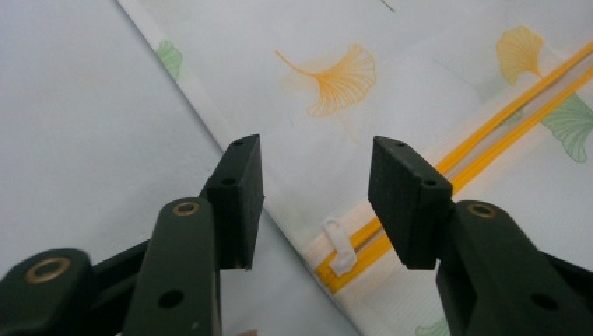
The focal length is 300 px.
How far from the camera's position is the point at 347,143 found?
159mm

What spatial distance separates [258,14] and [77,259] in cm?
17.6

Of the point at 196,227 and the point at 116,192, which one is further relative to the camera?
the point at 116,192

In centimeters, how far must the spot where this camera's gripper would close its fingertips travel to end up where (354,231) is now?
4.8

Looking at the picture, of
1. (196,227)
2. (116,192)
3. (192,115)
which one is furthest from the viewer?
(192,115)

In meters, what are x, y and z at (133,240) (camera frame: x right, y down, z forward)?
(-0.067, 0.029, 0.123)

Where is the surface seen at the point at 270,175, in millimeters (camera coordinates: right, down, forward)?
(-12, 4, 145)

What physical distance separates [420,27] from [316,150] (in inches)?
4.90

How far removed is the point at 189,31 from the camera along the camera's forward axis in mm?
180

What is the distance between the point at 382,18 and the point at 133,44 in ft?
0.51

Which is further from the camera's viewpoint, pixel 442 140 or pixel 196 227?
pixel 442 140

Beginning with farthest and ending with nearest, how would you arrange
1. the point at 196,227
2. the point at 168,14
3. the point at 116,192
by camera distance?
the point at 168,14, the point at 116,192, the point at 196,227

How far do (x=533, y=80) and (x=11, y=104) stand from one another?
29.7 centimetres

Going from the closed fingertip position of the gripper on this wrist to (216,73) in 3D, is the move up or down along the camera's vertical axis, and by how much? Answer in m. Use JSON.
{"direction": "up", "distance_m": 0.048}

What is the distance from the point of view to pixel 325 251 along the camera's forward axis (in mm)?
132

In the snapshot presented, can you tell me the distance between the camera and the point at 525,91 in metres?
0.19

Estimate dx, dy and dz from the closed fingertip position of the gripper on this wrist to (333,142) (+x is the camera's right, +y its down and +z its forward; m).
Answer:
(0.014, -0.009, 0.050)

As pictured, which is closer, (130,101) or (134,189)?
(134,189)

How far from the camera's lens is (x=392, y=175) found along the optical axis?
0.09 metres

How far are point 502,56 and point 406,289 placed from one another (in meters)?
0.17

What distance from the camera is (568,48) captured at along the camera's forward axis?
213mm

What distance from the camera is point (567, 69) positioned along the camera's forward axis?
20.3 centimetres

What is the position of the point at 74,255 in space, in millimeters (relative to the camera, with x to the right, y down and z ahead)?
(-45, 18, 61)

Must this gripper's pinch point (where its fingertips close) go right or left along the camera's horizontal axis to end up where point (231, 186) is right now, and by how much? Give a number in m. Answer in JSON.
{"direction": "left", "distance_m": 0.021}

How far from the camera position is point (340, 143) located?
15.9cm

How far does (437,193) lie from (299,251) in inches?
2.78

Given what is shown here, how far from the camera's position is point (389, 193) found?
9.3 centimetres
